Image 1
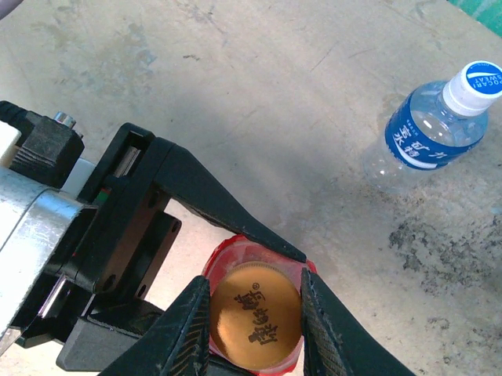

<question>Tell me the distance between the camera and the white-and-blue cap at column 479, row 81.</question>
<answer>0.196 m</answer>
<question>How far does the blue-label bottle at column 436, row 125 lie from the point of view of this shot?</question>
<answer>0.227 m</answer>
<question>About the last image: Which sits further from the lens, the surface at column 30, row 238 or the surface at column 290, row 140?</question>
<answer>The surface at column 290, row 140</answer>
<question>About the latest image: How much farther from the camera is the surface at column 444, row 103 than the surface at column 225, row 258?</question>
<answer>0.073 m</answer>
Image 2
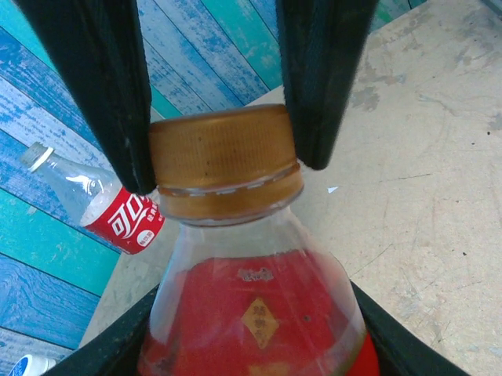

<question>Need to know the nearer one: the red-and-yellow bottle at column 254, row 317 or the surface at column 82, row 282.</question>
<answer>The red-and-yellow bottle at column 254, row 317</answer>
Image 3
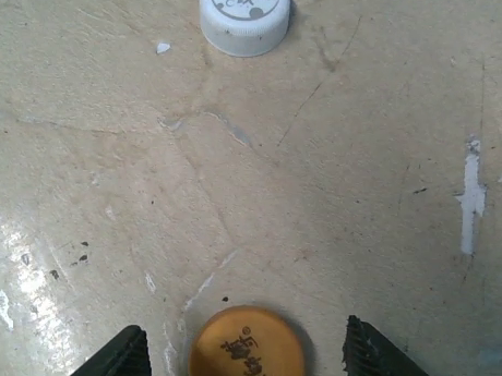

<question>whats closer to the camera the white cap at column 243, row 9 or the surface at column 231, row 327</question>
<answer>The surface at column 231, row 327</answer>
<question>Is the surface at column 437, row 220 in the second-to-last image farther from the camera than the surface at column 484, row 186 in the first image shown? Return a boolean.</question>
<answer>False</answer>
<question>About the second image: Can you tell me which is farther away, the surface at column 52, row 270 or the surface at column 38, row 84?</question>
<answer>The surface at column 38, row 84</answer>
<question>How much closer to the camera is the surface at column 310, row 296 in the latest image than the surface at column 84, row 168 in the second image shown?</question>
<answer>0.201 m</answer>
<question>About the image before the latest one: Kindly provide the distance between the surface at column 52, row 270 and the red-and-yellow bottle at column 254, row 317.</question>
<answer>0.610 m</answer>
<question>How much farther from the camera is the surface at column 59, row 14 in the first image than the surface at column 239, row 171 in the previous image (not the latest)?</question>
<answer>0.365 m</answer>
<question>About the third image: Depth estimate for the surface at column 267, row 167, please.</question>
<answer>0.132 m</answer>
